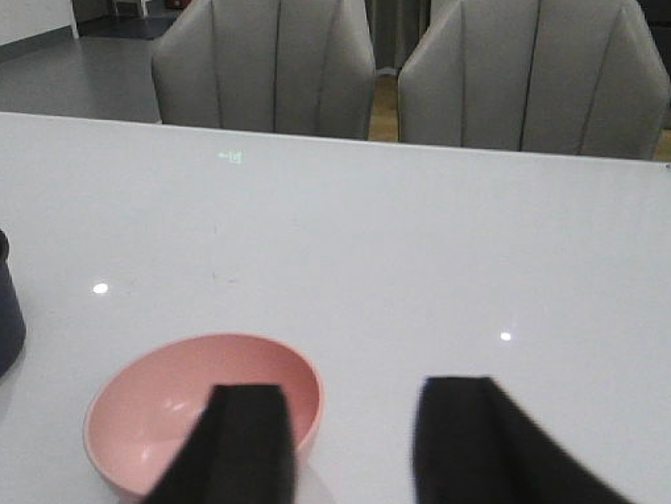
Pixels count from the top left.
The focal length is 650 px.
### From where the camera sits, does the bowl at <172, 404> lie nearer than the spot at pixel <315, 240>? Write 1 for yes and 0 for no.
1

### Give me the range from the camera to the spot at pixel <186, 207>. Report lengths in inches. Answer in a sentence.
The z-distance from the camera to the spot at pixel <186, 207> is 29.1 inches.

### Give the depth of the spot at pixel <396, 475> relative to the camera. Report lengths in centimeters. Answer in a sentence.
The distance between the lens and the spot at pixel <396, 475> is 40.2 centimeters.

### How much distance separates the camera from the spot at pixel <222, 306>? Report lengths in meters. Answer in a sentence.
Looking through the camera, the spot at pixel <222, 306> is about 0.566 meters away.

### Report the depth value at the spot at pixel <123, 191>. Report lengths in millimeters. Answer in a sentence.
The camera sees the spot at pixel <123, 191> at a depth of 779 millimeters.

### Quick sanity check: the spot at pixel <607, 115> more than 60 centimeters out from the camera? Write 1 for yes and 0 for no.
1

